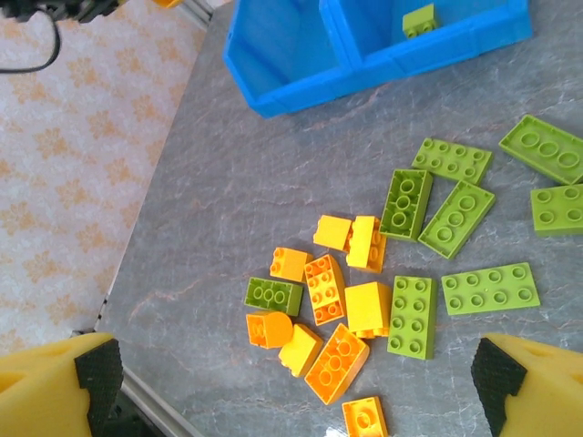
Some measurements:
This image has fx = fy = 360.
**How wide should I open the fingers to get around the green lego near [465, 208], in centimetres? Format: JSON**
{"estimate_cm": 3.4}

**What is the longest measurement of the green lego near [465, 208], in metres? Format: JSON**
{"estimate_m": 0.064}

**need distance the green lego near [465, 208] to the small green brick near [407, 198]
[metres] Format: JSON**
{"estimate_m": 0.048}

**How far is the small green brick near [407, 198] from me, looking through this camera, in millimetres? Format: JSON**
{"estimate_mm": 322}

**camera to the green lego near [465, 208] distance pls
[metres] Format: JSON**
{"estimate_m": 0.302}

